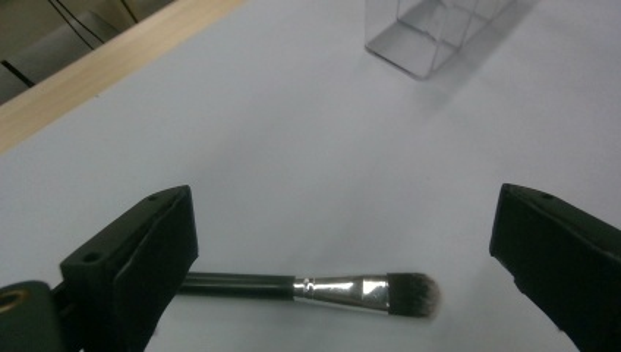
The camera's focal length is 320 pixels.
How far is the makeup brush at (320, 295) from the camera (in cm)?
16.5
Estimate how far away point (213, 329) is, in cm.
16.1
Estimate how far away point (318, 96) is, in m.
0.23
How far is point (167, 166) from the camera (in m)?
0.21
